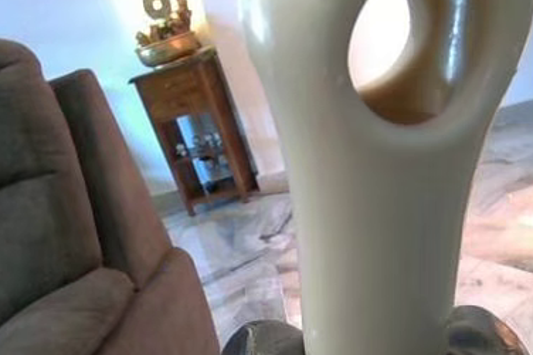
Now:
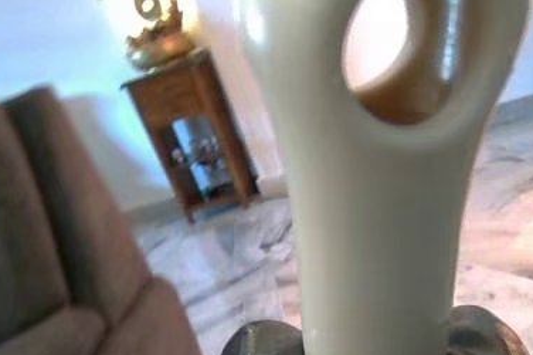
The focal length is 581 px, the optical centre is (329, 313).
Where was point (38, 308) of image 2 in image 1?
[78, 265]
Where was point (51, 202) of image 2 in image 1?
[91, 172]
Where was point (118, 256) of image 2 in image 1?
[146, 225]
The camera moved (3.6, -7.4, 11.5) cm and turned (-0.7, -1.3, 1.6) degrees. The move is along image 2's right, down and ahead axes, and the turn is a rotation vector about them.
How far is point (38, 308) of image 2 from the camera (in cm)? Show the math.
In image 1: (78, 265)
Lens distortion: small
With the camera's turn undone = (78, 265) rotated by (0.7, 1.3, -1.6) degrees = (92, 265)
Parallax in x = 92 - 38 = 54 px
Pixels from centre = 92 - 329 = -237 px
Depth = (focal length × move right - pixels from centre × move ahead) / parallax = (581 × 3.6 - (-237) × 11.5) / 54 = (2091.6 - (-2725.5)) / 54 = 4817.1 / 54 = 89.2 cm
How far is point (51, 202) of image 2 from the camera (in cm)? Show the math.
In image 1: (91, 172)
Lens distortion: small
With the camera's turn undone = (91, 172) rotated by (0.7, 1.3, -1.6) degrees = (102, 172)
Parallax in x = 102 - 51 = 51 px
Pixels from centre = 102 - 329 = -227 px
Depth = (focal length × move right - pixels from centre × move ahead) / parallax = (581 × 3.6 - (-227) × 11.5) / 51 = (2091.6 - (-2610.5)) / 51 = 4702.1 / 51 = 92.2 cm
